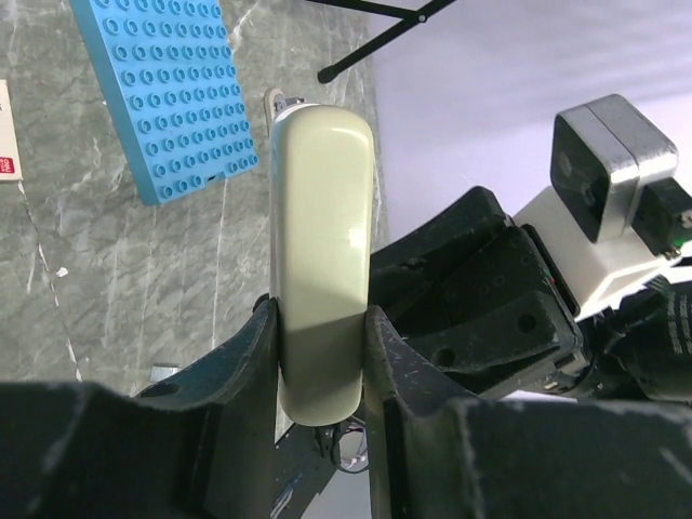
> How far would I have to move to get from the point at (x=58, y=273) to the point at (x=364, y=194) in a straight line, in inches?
9.3 in
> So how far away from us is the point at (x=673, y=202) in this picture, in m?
0.138 m
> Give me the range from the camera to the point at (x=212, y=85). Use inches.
14.1 in
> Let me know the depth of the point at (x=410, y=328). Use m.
0.211 m
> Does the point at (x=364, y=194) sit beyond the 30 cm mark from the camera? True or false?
false
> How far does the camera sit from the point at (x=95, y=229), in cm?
28.7 cm
